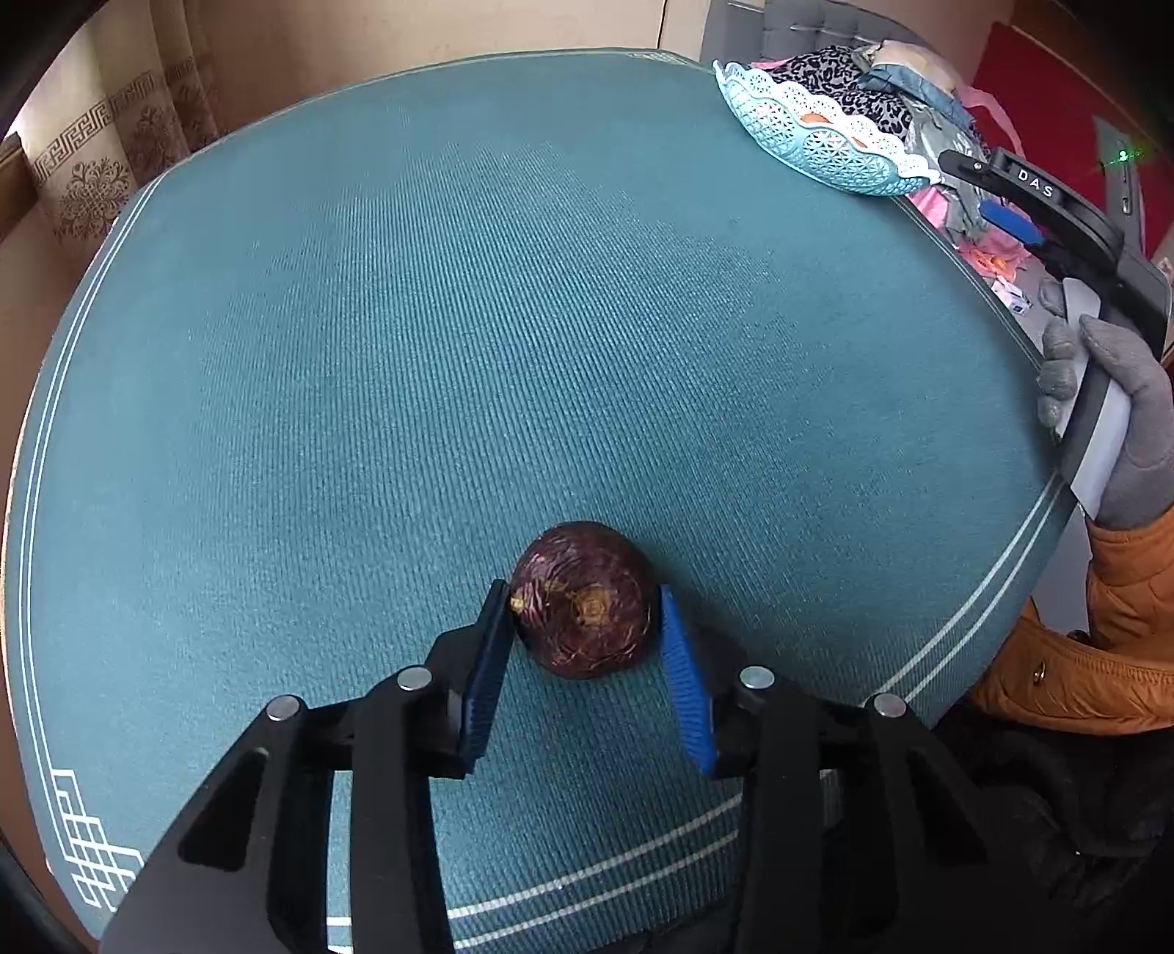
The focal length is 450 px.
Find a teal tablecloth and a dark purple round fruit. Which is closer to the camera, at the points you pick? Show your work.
Teal tablecloth: pixel (478, 330), depth ≈ 15.6 cm
Dark purple round fruit: pixel (582, 599), depth ≈ 11.2 cm
Compare the depths: 11.2 < 15.6
Closer to the camera: dark purple round fruit
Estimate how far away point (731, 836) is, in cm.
10.3
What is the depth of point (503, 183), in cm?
20.4
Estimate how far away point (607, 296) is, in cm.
17.2
